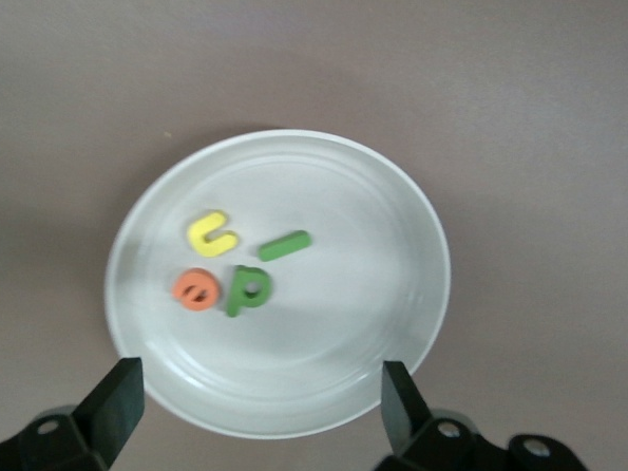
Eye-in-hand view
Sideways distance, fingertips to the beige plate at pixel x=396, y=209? Should be 2.9 inches right.
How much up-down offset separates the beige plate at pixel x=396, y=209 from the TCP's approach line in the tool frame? 2.2 inches up relative to the gripper axis.
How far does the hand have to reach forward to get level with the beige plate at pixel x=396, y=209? 3.4 inches or so.
